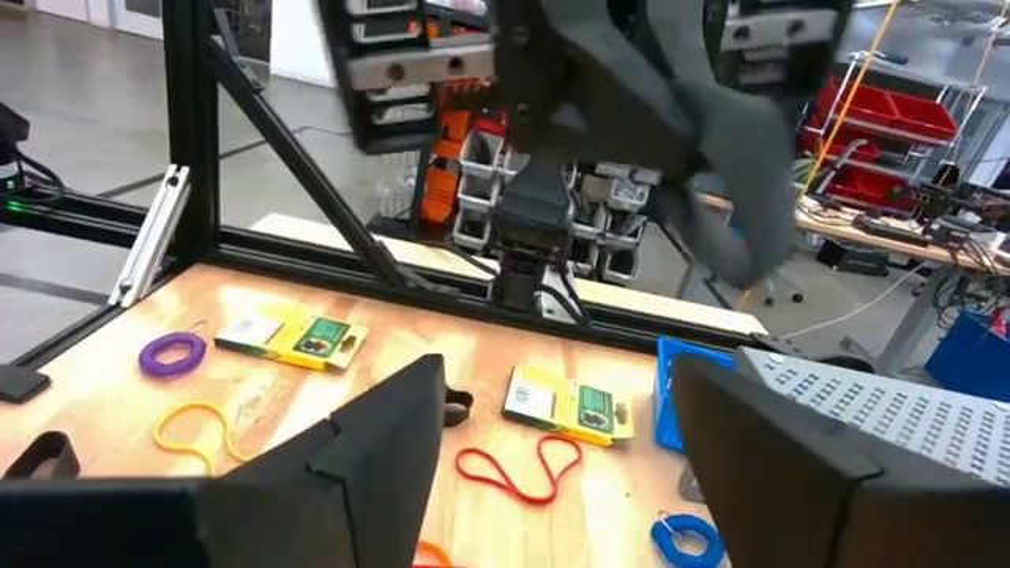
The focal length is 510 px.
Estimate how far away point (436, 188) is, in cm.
261.3
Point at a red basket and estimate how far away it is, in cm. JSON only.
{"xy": [923, 119], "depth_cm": 360.9}
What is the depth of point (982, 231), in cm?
226.6
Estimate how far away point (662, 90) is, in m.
0.135
